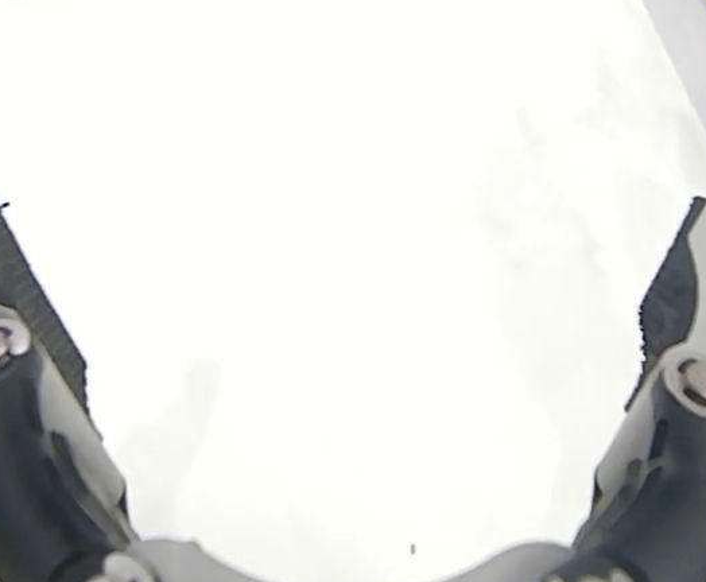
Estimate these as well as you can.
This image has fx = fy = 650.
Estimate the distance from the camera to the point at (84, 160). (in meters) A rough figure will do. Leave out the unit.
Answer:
0.28
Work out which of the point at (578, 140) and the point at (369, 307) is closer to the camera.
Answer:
point at (369, 307)
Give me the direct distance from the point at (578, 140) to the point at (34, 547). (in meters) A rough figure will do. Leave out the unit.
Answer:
0.56
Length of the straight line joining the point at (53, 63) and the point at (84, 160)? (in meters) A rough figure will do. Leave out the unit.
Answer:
0.05
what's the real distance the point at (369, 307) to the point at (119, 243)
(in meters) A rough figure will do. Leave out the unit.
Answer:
0.15
